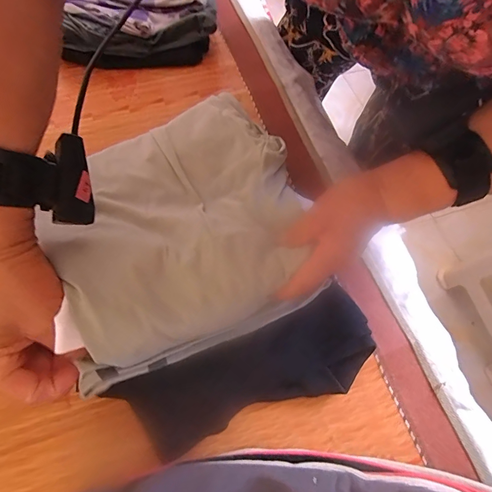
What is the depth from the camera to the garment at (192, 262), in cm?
33.7
